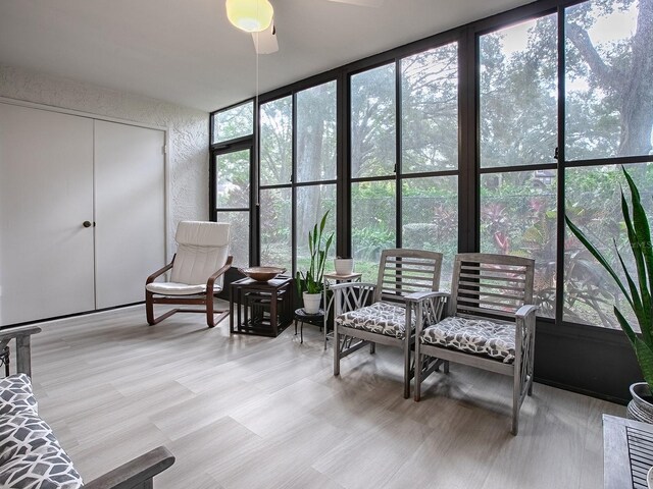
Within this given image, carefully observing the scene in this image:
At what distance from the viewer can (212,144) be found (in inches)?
206

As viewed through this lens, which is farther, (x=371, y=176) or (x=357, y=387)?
(x=371, y=176)

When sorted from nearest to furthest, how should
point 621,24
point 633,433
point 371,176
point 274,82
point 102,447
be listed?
1. point 633,433
2. point 102,447
3. point 621,24
4. point 371,176
5. point 274,82

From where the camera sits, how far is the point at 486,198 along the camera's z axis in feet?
9.05

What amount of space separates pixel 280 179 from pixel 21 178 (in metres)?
2.63

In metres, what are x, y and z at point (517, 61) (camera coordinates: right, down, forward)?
(1.37, -1.32, 2.60)

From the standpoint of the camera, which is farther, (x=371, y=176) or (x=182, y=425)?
(x=371, y=176)

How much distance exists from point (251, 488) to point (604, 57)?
10.2 feet

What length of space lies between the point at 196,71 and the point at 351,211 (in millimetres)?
2151

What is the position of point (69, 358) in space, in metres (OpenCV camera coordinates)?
(-2.07, 0.92, 2.92)

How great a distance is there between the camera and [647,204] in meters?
2.16

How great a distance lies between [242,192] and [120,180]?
1.45m

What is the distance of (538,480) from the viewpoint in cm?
157

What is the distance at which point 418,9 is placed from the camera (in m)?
2.58

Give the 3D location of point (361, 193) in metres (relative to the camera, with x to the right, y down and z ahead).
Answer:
(0.34, -0.50, 3.50)

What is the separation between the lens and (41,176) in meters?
3.82

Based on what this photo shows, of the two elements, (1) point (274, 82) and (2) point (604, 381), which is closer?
(2) point (604, 381)

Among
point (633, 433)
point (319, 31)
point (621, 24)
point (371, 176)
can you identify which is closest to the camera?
point (633, 433)

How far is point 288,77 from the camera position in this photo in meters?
3.91

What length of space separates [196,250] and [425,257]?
2.82m

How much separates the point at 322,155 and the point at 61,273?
3148mm

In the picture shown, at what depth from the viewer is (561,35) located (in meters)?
2.41

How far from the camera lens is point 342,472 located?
1618 mm
